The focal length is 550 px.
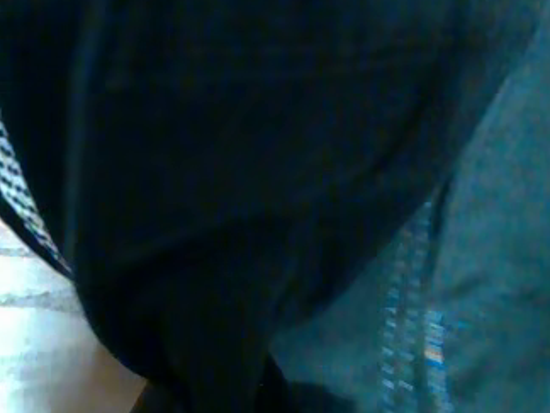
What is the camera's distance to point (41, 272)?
6.10 inches

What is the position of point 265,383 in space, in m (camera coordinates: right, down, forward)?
(-0.002, 0.025, 0.080)

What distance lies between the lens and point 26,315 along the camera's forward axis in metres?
0.156

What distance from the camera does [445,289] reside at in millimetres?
186

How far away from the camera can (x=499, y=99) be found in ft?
0.601

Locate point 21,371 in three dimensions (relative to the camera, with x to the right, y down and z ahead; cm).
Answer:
(-7.5, 4.9, 15.8)

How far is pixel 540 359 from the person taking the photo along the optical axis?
7.98 inches

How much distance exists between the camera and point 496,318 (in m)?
0.194

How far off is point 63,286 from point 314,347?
0.080 m

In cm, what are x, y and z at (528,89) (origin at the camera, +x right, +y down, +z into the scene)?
(8.1, -3.8, 18.5)

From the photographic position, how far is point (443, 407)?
19.3 cm

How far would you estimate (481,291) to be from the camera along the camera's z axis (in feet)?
0.624

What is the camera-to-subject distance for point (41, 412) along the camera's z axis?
0.162 metres

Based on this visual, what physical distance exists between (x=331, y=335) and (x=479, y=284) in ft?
0.171
